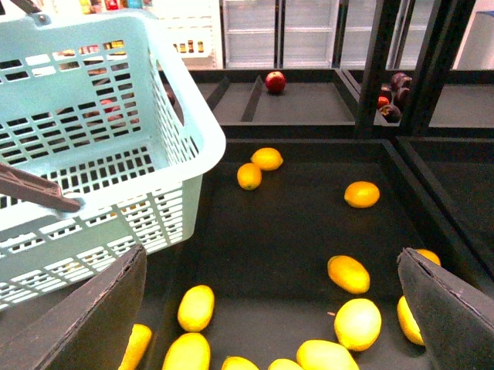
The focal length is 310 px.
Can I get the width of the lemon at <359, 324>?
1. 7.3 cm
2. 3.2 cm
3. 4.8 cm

1

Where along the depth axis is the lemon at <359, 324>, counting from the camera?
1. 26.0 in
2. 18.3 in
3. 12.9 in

2

